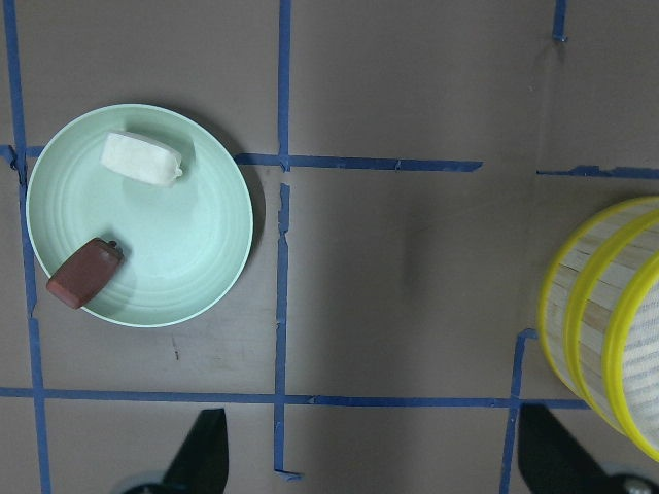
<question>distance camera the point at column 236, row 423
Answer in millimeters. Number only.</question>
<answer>489</answer>
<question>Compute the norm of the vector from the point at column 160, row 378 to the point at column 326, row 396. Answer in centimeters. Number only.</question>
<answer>16.8</answer>
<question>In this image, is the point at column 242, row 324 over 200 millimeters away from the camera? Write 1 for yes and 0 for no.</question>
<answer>1</answer>
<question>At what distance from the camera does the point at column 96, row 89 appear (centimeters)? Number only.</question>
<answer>42.7</answer>
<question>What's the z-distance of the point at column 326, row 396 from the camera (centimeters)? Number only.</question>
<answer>48.6</answer>
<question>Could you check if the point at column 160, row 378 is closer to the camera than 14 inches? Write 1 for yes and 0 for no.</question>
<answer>0</answer>
